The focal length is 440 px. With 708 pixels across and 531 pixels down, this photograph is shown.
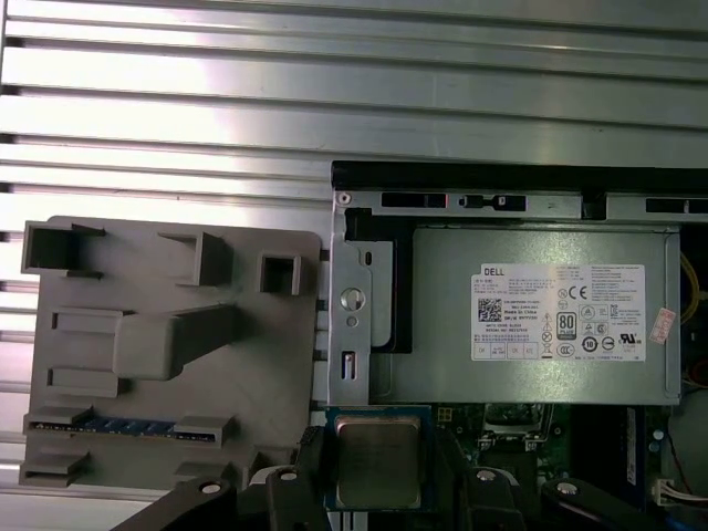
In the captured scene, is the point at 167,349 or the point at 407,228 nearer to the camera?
the point at 407,228

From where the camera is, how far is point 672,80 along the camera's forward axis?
0.358 m

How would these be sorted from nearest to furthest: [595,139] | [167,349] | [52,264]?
1. [167,349]
2. [52,264]
3. [595,139]

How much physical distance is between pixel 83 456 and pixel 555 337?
350mm

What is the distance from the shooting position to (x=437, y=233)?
0.628 ft

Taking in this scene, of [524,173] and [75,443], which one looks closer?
[524,173]

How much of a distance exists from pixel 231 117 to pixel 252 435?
0.254 meters

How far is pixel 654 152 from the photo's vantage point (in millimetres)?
356

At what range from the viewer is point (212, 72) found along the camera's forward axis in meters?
0.356

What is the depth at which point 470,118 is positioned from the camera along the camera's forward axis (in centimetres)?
35.6

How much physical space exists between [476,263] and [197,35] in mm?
311

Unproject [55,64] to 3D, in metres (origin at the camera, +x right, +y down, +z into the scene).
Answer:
(-0.246, -0.170, 0.356)

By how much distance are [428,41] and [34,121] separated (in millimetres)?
329

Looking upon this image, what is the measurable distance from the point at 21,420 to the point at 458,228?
0.374 metres

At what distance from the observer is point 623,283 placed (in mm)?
192

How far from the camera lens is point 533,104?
357 mm

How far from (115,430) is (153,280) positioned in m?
0.113

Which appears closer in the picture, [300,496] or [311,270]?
[300,496]

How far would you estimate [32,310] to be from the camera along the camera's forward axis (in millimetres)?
348

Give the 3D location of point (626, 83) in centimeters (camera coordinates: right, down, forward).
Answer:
(22.5, -15.5, 35.8)

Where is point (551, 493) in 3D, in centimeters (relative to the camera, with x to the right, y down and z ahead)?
(4.7, 5.3, 10.3)

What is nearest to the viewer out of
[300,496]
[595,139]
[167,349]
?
[300,496]

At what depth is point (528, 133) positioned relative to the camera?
0.356 metres
